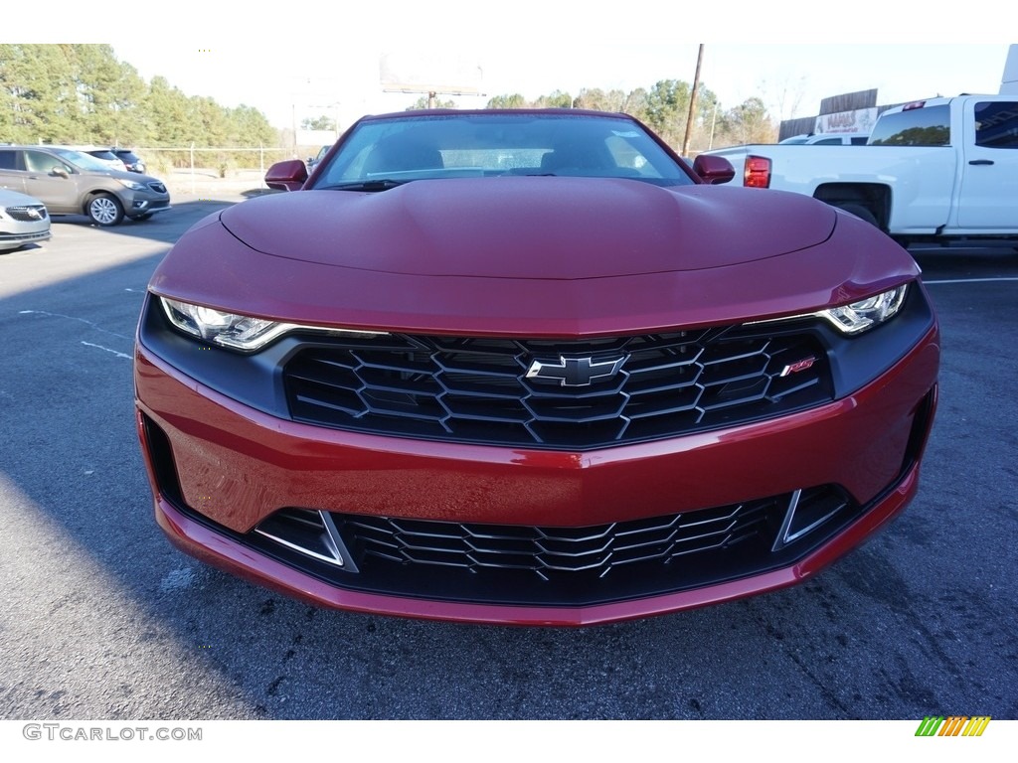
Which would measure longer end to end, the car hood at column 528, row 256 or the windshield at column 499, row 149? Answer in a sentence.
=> Comparing the car hood at column 528, row 256 with the windshield at column 499, row 149 by longest dimension, the larger is the car hood.
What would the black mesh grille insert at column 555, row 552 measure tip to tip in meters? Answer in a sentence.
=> The physical length of the black mesh grille insert at column 555, row 552 comes to roughly 1.39 m.
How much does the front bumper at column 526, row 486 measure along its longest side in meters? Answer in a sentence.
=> Measured along its longest side, the front bumper at column 526, row 486 is about 1.68 m.
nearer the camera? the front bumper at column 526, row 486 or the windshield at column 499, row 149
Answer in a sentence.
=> The nearer to the camera, of the front bumper at column 526, row 486 and the windshield at column 499, row 149, is the front bumper.
